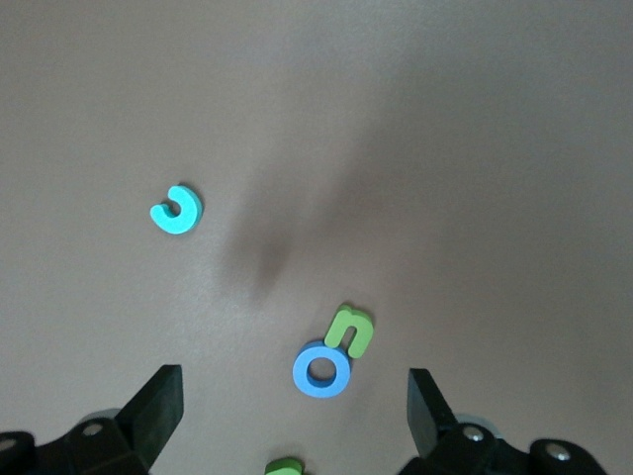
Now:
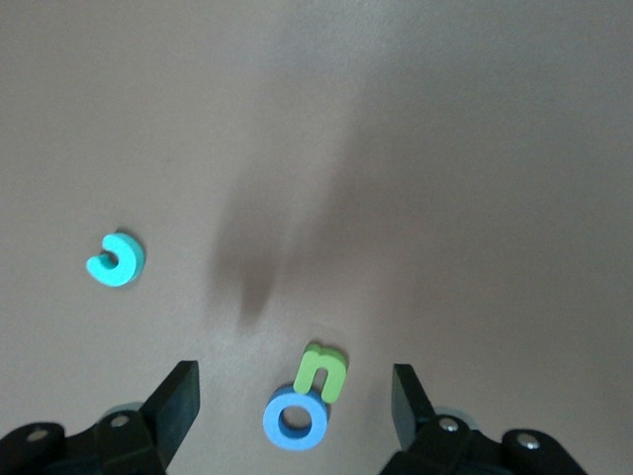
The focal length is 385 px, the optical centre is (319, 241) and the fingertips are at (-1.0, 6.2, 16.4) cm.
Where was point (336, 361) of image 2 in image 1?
[366, 322]
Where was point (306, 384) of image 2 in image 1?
[335, 339]
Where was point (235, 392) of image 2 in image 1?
[269, 342]
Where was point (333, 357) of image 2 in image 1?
[363, 318]
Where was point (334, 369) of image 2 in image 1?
[363, 328]
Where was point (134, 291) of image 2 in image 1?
[189, 240]
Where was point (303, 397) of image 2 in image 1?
[331, 351]
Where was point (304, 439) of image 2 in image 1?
[327, 388]
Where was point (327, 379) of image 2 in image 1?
[355, 337]
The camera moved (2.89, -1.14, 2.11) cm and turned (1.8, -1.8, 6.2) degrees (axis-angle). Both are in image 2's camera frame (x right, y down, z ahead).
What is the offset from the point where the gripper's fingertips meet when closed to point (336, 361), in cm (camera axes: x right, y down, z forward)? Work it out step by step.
Same point in image 1: (366, 322)
Lens distortion: small
Corrected for the turn = (366, 322) rotated by (-1.8, 1.8, -6.2) degrees = (388, 329)
Shift in x = 388 - 336 = 52 px
Pixels from centre = 388 - 319 = 69 px
Depth = (focal length * move right - pixels from centre * move ahead) / shift = (385 * 2.89 - 69 * 2.11) / 52 = (1112.65 - 145.59) / 52 = 967.06 / 52 = 18.6 cm
Right of the camera = (x - centre x) * depth / focal length = (336 - 319) * 18.6 / 385 = 0.8 cm
Down from the camera = (y - centre y) * depth / focal length = (361 - 241) * 18.6 / 385 = 5.8 cm
Offset = (right, down, depth) - fingertips = (0.8, 5.8, 18.6) - (-1.0, 6.2, 16.4) = (1.8, -0.4, 2.2) cm
Between the fingers? no
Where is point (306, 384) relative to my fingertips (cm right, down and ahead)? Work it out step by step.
Same point in image 1: (335, 339)
Lens distortion: small
Corrected for the turn = (335, 339) rotated by (-1.8, 1.8, -6.2) degrees = (359, 349)
Shift in x = 359 - 306 = 53 px
Pixels from centre = 359 - 319 = 40 px
Depth = (focal length * move right - pixels from centre * move ahead) / shift = (385 * 2.89 - 40 * 2.11) / 53 = (1112.65 - 84.4) / 53 = 1028.25 / 53 = 19.4 cm
Right of the camera = (x - centre x) * depth / focal length = (306 - 319) * 19.4 / 385 = -0.7 cm
Down from the camera = (y - centre y) * depth / focal length = (384 - 241) * 19.4 / 385 = 7.2 cm
Offset = (right, down, depth) - fingertips = (-0.7, 7.2, 19.4) - (-1.0, 6.2, 16.4) = (0.3, 1.0, 3.0) cm
Between the fingers? no
